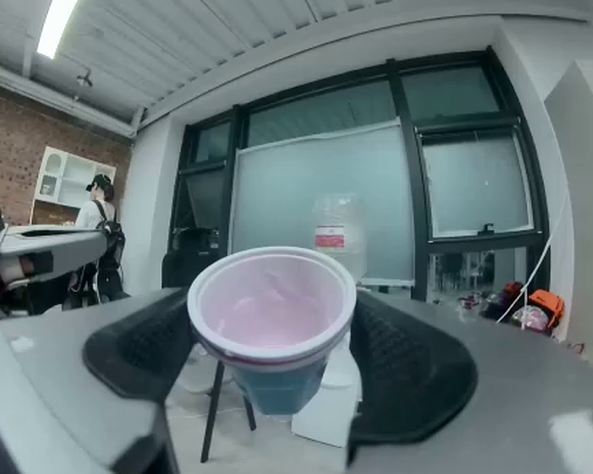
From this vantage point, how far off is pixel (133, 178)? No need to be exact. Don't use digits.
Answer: Two hundred forty-three centimetres.
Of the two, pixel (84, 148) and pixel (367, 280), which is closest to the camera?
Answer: Pixel (367, 280).
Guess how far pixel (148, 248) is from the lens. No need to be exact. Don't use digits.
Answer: Two hundred eleven centimetres.
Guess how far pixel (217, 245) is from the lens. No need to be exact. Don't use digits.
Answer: Two hundred centimetres.
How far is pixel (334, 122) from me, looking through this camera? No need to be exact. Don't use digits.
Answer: One hundred sixty-nine centimetres.
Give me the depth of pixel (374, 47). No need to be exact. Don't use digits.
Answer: One hundred eighteen centimetres.
